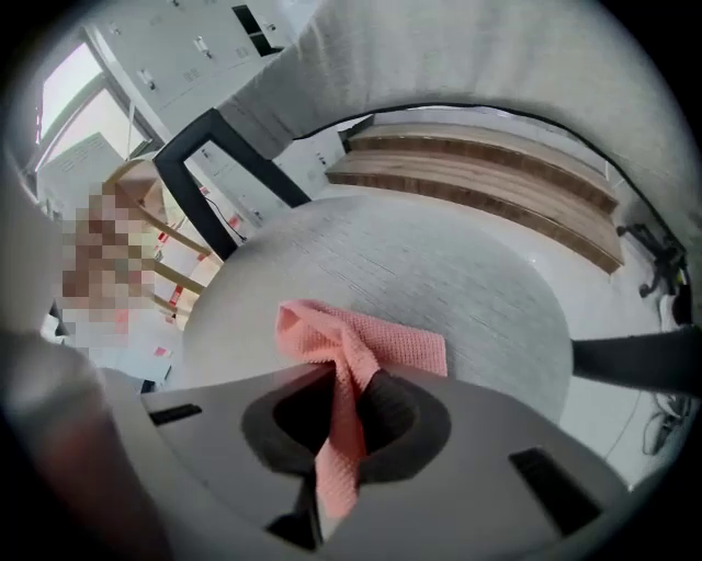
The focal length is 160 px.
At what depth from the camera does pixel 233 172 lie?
660mm

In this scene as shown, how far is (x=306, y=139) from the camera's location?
859mm

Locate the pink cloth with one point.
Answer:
[361, 344]

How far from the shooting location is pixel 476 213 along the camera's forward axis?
0.632 metres

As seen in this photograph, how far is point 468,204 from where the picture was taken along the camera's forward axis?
64.7 centimetres

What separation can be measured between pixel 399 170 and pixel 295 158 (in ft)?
2.090

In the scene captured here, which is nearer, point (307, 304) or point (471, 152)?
point (307, 304)

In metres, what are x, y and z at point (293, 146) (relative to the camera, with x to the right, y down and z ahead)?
(-0.348, -0.806, 0.822)

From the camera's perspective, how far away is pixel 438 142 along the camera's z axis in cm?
73.6

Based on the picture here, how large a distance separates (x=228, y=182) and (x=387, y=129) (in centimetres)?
112.9

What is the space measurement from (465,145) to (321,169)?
0.926 m

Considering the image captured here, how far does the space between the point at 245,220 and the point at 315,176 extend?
55.9cm

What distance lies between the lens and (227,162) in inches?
24.22

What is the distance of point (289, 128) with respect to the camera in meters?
0.180

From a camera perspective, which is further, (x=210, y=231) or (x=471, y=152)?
(x=471, y=152)

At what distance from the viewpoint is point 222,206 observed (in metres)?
0.822

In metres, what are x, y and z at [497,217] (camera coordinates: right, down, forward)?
(0.671, -0.278, 0.584)

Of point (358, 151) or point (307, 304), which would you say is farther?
point (358, 151)
